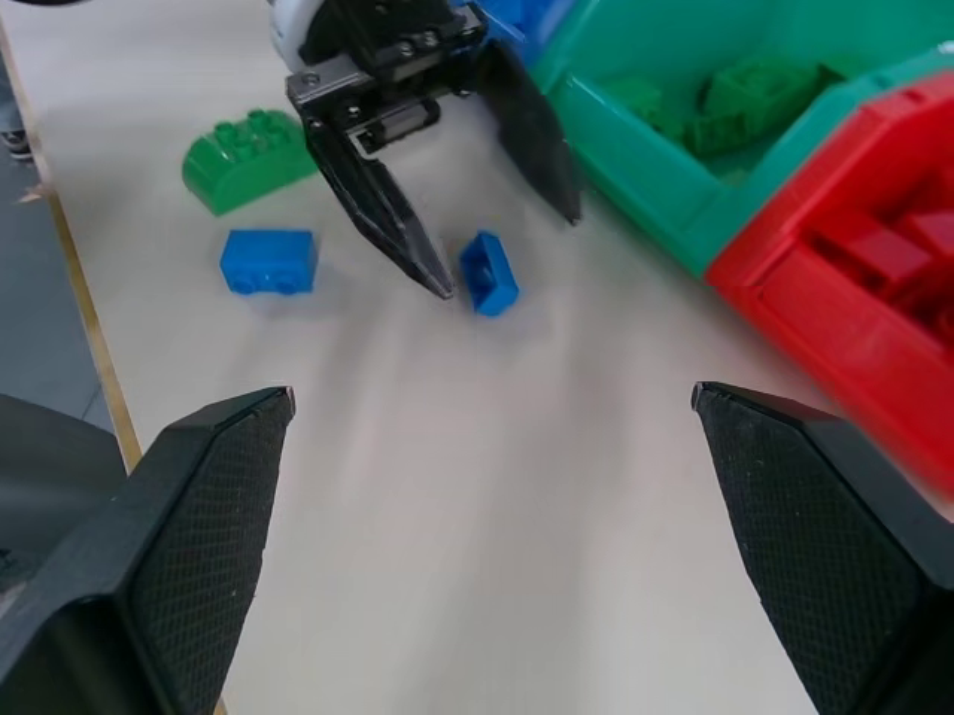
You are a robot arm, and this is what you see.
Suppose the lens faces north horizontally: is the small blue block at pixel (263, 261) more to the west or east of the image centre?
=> west
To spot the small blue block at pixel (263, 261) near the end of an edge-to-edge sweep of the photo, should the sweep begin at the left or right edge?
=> right
